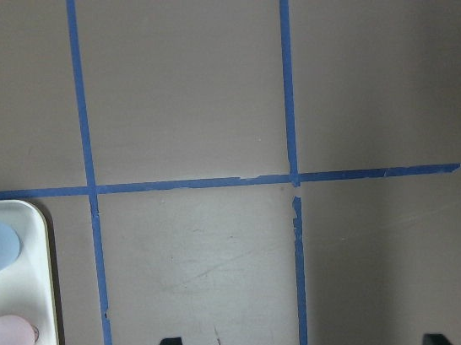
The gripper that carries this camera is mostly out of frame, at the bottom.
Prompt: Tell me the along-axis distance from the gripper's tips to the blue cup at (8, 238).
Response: 29.2 cm.

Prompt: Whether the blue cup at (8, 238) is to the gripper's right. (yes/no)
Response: No.

